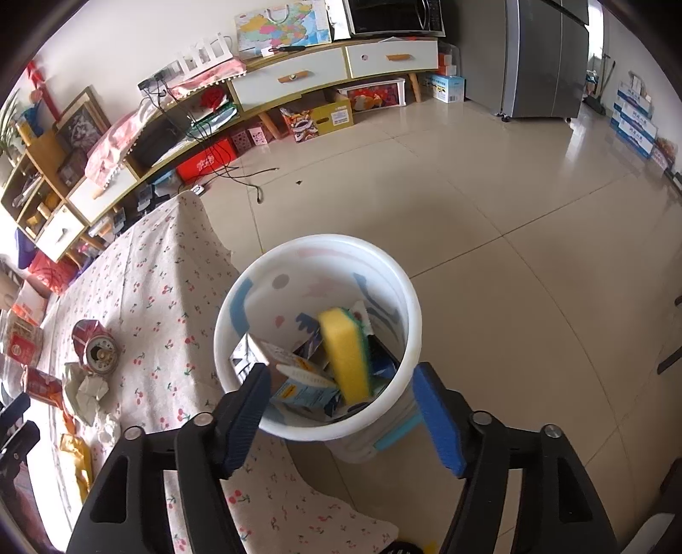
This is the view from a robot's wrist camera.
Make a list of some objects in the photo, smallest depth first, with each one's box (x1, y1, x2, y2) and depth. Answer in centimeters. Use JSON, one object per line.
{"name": "white trash bin", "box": [214, 234, 422, 462], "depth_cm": 29.8}
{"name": "yellow cardboard box", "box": [280, 93, 353, 142], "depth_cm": 87.7}
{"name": "red cardboard box", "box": [176, 138, 238, 182], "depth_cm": 95.3}

